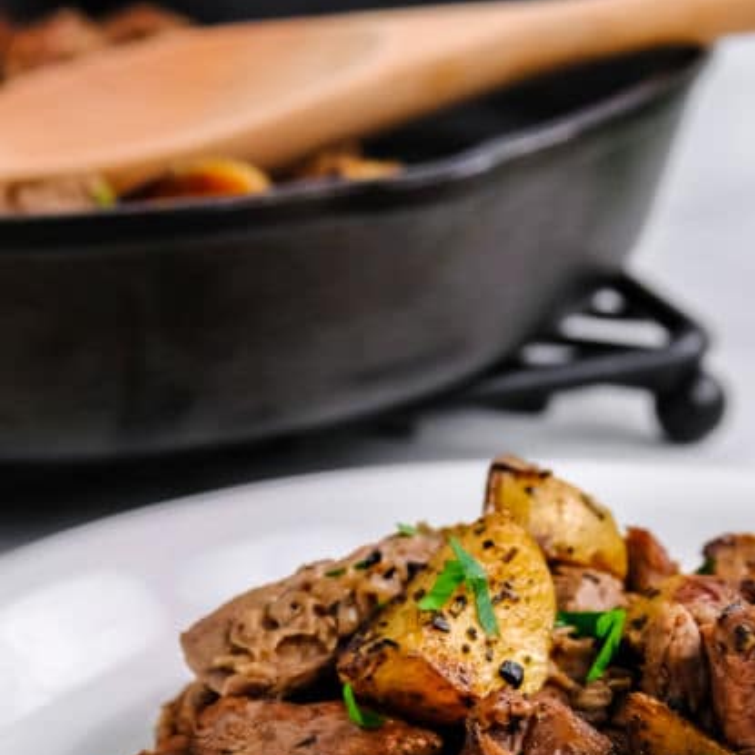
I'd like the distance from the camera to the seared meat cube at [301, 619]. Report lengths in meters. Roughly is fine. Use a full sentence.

The distance between the lens and the seared meat cube at [301, 619] is 0.60 meters.

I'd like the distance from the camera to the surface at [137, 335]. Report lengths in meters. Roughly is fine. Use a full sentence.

The distance between the lens and the surface at [137, 335] is 0.72 meters.

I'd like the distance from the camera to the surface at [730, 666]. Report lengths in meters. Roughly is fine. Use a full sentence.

The distance between the lens and the surface at [730, 666] is 0.57 meters.

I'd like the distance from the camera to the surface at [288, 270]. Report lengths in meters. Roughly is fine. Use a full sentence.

The distance between the lens and the surface at [288, 270] is 0.73 meters.

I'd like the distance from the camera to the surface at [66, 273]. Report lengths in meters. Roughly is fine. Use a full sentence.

The distance between the lens and the surface at [66, 273] is 0.71 meters.

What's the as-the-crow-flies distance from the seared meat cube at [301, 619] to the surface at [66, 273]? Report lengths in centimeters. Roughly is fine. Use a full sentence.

A straight line from the seared meat cube at [301, 619] to the surface at [66, 273] would be 14 centimeters long.

